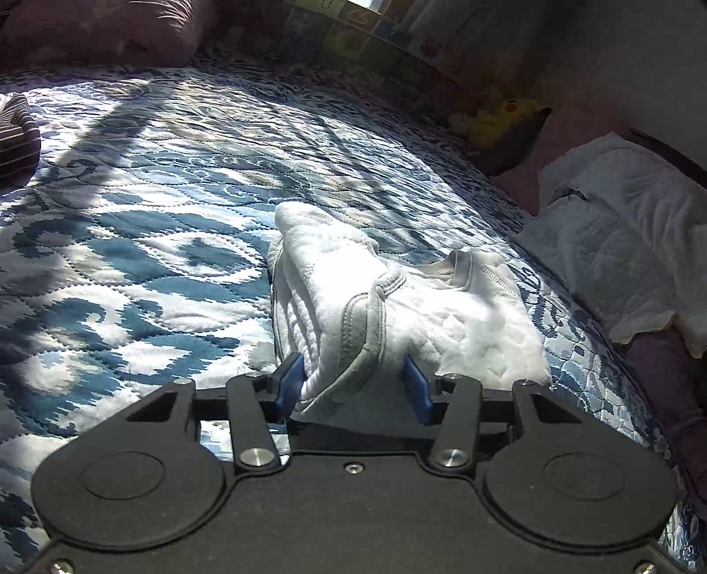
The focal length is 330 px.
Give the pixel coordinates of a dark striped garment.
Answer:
[17,136]

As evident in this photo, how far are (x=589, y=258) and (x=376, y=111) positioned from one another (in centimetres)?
89.4

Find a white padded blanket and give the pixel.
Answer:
(626,248)

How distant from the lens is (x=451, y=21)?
106.8 cm

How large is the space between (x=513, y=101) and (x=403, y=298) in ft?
5.025

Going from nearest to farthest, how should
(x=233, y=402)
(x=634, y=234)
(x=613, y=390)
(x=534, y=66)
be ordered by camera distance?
(x=233, y=402), (x=613, y=390), (x=634, y=234), (x=534, y=66)

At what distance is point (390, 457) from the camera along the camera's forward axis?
0.063m

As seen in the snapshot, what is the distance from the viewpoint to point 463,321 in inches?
8.43

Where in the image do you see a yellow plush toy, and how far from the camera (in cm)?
[504, 114], 124.5 cm

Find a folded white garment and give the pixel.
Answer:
(397,309)

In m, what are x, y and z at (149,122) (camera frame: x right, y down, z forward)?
(-0.286, -0.226, 0.349)

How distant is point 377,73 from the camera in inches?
49.09

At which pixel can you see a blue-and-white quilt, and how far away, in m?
(167, 248), 0.204 m

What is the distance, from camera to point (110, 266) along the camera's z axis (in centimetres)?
16.8

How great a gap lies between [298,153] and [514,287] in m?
0.349

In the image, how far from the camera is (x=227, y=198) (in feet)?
0.930

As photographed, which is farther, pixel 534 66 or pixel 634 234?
pixel 534 66

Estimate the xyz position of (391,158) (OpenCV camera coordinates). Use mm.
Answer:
(76, -275, 679)

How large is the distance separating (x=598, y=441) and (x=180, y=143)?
44.3cm

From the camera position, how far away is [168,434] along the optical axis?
6.1cm

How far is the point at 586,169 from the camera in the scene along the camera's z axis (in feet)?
2.212

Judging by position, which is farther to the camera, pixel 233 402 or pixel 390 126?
pixel 390 126
